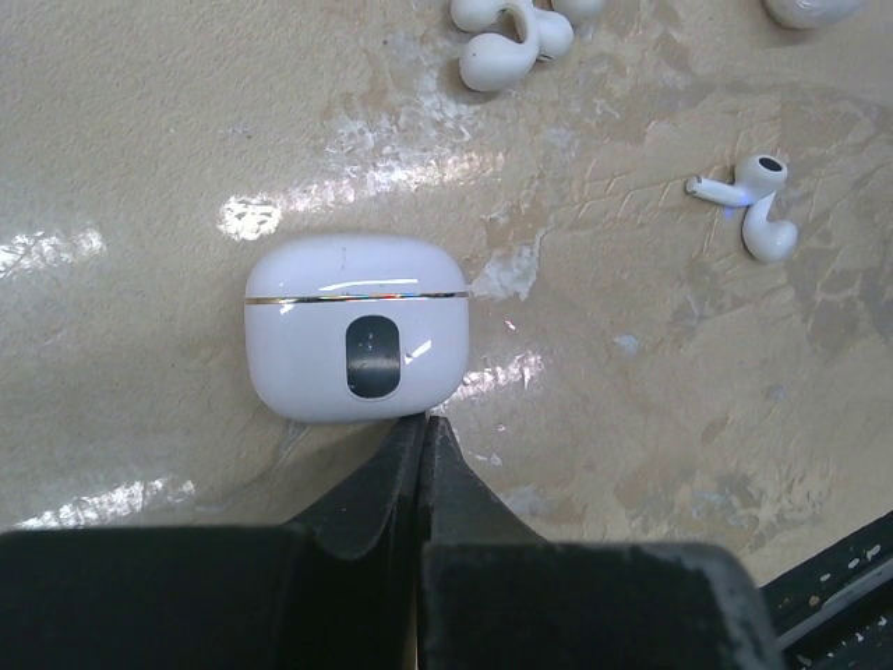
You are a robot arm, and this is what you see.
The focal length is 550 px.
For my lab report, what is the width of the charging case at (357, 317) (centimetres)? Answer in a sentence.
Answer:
The width across the charging case at (357, 317) works out to 5.1 centimetres.
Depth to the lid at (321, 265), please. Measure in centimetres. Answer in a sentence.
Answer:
The lid at (321, 265) lies at roughly 12.0 centimetres from the camera.
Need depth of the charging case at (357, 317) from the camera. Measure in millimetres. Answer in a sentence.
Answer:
From the viewpoint of this photo, the charging case at (357, 317) is 121 millimetres away.
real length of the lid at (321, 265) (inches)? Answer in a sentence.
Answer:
In the real world, the longest dimension of the lid at (321, 265) is about 1.9 inches.
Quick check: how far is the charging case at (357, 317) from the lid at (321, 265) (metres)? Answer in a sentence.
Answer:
distance from the charging case at (357, 317) to the lid at (321, 265) is roughly 0.014 metres
